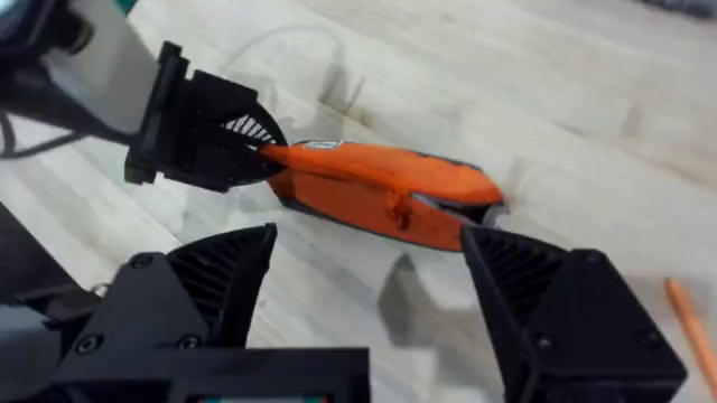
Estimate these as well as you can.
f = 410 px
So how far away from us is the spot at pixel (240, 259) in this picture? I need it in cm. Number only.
15.3
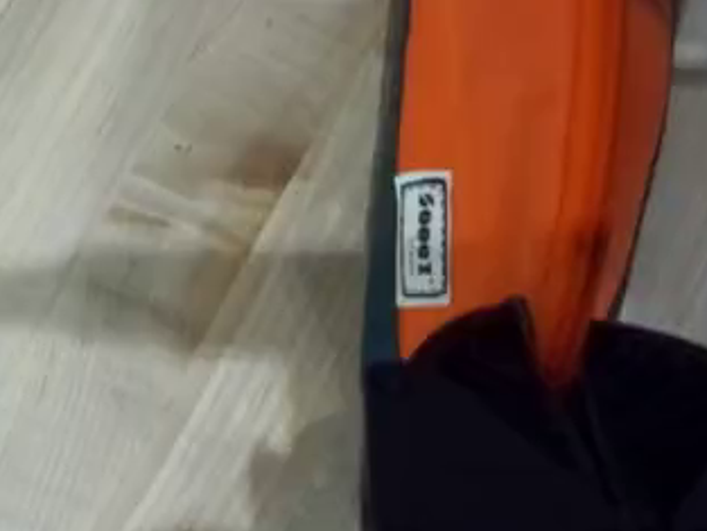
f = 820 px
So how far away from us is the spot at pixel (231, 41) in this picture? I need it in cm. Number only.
27.2
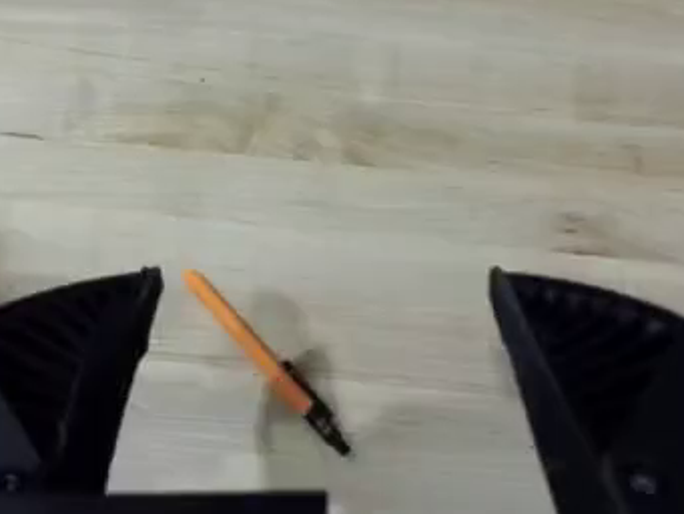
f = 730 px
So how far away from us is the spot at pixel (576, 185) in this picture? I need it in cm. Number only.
47.5
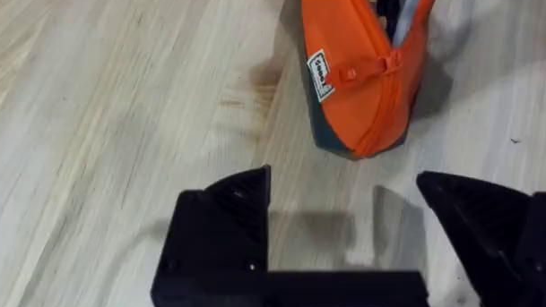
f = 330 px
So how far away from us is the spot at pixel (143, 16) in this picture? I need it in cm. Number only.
31.6
